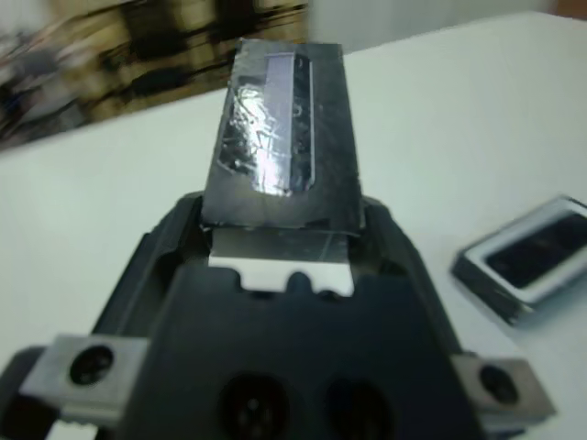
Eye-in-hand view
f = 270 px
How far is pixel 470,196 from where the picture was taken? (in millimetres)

232 millimeters

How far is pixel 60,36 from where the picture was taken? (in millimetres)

2252 millimeters

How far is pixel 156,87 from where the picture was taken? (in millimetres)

2161 millimeters

